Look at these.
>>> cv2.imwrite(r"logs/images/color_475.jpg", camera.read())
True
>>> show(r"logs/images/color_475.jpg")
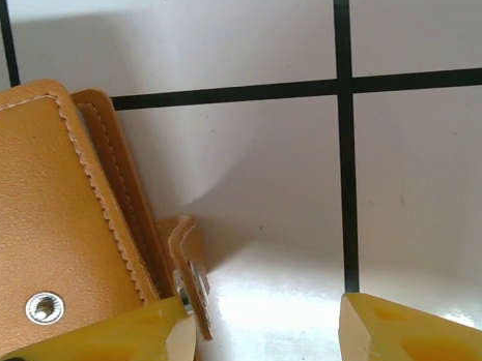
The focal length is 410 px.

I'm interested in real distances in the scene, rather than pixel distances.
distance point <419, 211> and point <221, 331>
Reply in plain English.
Approximately 2.7 in.
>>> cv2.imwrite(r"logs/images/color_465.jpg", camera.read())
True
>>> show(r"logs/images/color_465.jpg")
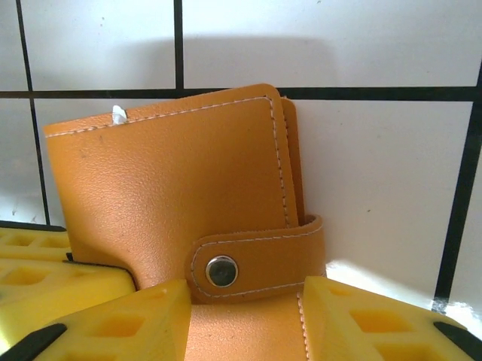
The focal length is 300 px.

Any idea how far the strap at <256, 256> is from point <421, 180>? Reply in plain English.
Somewhere around 2.2 in.
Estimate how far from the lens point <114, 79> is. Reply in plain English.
Somewhere near 5.2 in.
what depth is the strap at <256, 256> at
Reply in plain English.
3.4 in.
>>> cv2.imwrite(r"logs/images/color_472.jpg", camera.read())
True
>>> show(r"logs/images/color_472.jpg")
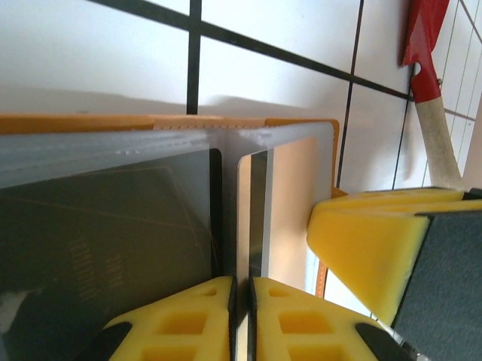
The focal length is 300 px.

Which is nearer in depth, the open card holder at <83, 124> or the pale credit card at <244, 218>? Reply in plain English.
That would be the open card holder.
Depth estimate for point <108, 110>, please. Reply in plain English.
Point <108, 110> sits about 2.7 in away.
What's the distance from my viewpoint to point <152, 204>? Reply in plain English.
Somewhere near 2.6 in.
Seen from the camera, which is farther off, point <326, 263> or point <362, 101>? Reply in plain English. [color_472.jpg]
Point <362, 101>, it's more distant.
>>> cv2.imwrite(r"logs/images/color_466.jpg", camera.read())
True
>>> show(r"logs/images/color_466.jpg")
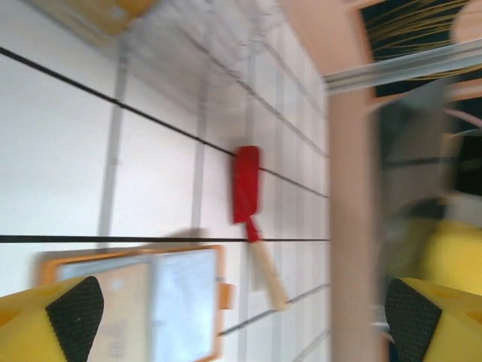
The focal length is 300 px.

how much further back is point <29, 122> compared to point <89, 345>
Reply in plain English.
Estimated 3.2 in.
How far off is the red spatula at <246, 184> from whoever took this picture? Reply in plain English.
Looks like 14.2 in.
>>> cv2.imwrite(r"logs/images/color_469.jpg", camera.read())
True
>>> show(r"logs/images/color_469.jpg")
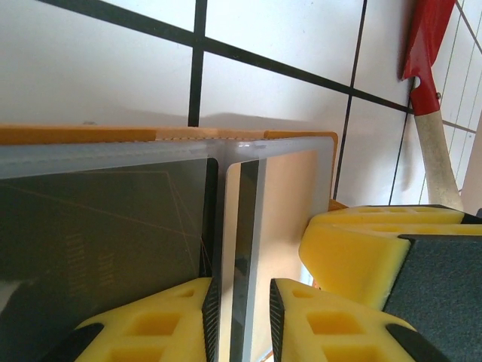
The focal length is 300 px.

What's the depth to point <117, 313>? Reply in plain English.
It's roughly 2.7 in from the lens.
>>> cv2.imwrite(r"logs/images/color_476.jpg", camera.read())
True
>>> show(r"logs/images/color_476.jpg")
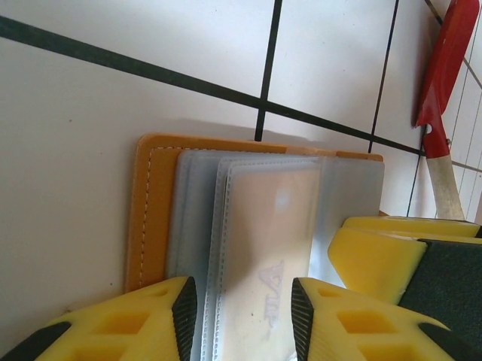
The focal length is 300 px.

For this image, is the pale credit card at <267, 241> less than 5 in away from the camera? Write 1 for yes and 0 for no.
1
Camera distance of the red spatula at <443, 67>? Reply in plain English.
Close to 8.6 in.
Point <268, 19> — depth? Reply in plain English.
Approximately 4.2 in.
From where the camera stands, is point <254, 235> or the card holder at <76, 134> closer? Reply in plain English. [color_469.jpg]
The card holder at <76, 134>.
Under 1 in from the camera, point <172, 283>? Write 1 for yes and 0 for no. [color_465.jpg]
0
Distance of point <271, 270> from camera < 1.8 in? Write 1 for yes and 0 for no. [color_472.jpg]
0
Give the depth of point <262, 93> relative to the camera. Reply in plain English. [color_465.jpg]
Point <262, 93> sits about 3.2 in away.
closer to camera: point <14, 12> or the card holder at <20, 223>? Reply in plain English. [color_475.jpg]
Looks like the card holder at <20, 223>.
